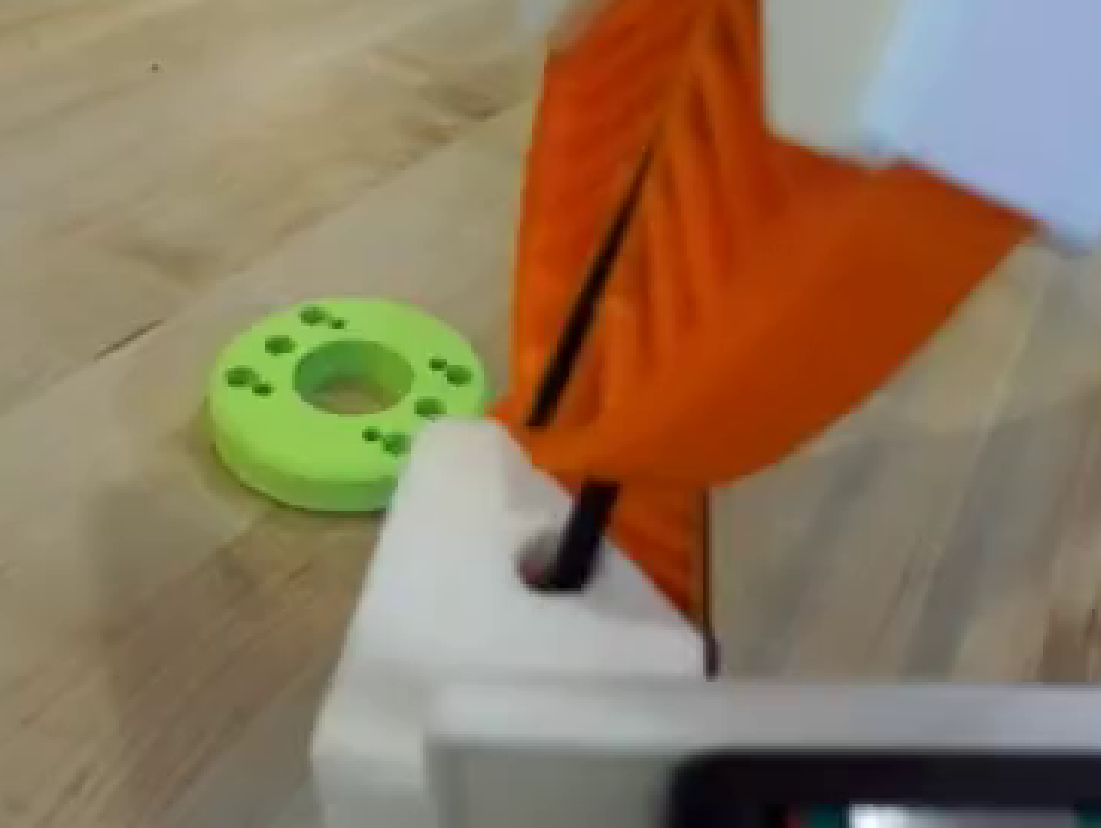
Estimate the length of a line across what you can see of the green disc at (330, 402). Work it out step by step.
True size ≈ 8.4 cm
Endpoints: (248, 482), (421, 315)
Size in pixels = √((421 − 248)² + (482 − 315)²) = 240 px
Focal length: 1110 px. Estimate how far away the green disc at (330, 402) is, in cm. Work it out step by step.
Depth = focal length × true size ÷ size in pixels = 1110 × 8.4 ÷ 240 = 38.9 cm
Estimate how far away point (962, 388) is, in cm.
46.2
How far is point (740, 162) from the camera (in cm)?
13.5
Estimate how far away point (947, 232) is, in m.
0.121
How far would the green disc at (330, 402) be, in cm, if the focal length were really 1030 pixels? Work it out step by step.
Depth = focal length × true size ÷ size in pixels = 1030 × 8.4 ÷ 240 = 36.0 cm
